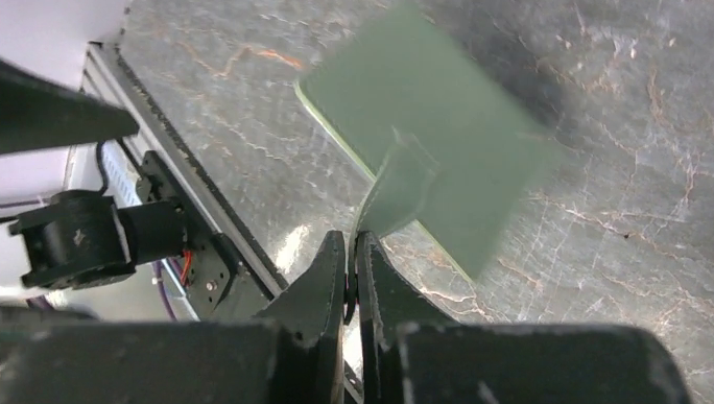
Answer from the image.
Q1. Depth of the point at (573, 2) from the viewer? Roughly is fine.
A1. approximately 230 millimeters

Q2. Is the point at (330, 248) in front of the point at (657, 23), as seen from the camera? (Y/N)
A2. Y

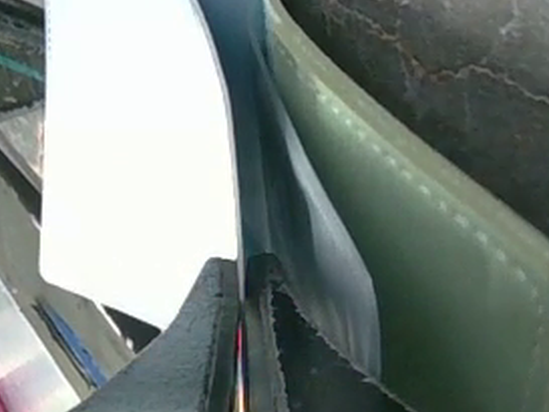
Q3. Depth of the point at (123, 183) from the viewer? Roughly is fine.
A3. approximately 195 millimeters

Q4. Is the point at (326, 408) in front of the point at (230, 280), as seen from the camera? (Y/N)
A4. Y

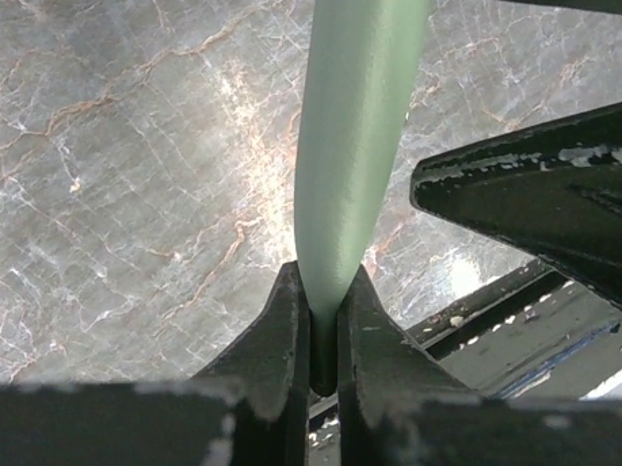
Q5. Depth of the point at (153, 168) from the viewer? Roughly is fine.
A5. approximately 273 millimeters

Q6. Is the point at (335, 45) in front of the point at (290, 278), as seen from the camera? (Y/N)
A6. Y

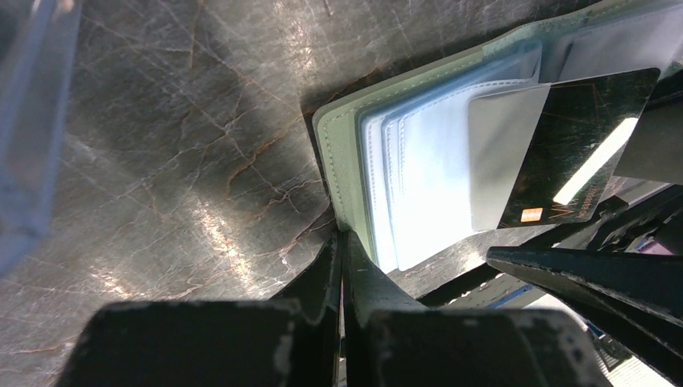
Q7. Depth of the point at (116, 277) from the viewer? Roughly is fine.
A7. approximately 114 millimeters

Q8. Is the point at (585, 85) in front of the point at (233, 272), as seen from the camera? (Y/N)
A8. Y

